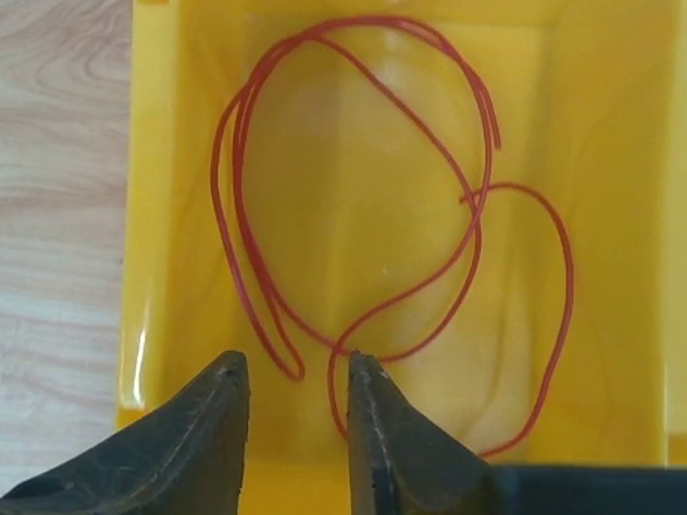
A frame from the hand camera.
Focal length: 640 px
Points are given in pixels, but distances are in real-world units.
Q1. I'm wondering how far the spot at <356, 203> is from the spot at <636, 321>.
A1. 9.3 cm

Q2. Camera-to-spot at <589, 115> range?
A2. 17.4 cm

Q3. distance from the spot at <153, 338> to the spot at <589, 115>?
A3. 12.5 cm

